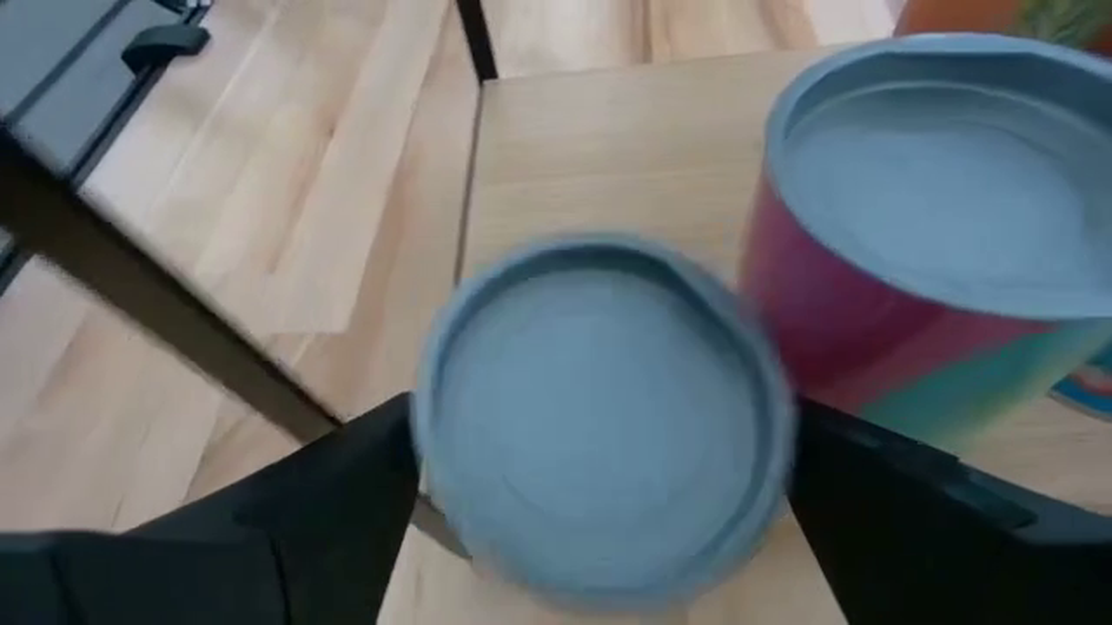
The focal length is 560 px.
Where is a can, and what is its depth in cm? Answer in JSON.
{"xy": [603, 408], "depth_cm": 9.1}
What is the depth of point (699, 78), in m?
0.242
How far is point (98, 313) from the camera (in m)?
0.265
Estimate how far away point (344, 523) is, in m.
0.073
